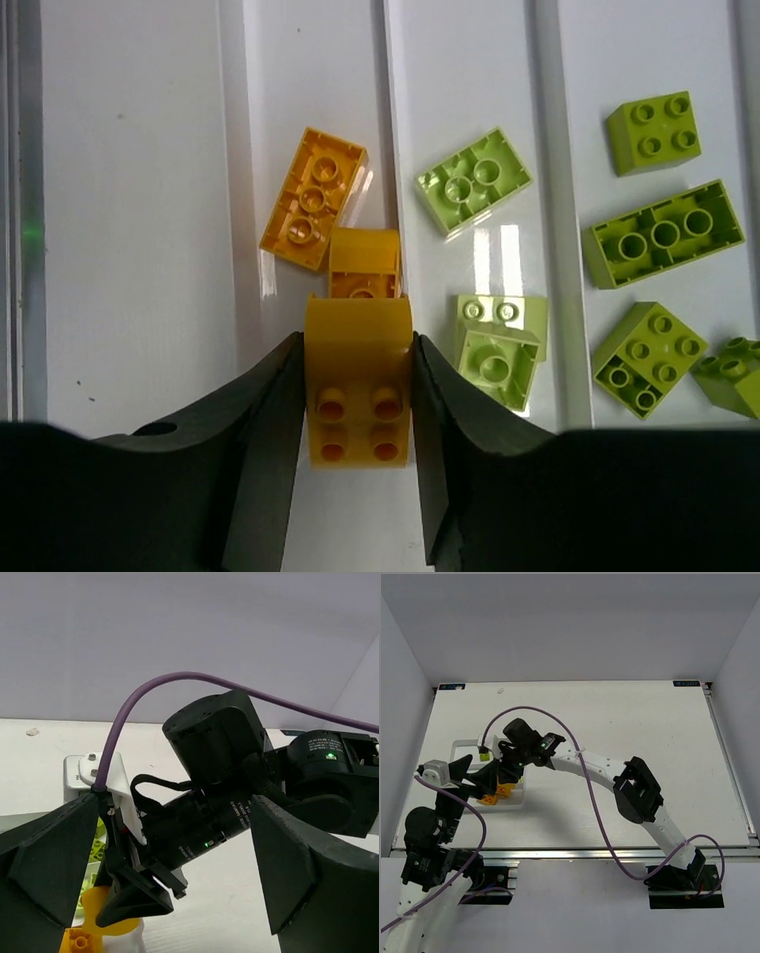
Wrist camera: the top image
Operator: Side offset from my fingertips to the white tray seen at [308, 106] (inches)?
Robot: left 1.3 in
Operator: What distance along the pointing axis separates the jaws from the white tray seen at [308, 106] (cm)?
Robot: 15.4 cm
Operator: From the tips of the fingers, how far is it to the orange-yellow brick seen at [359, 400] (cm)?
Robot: 1.9 cm
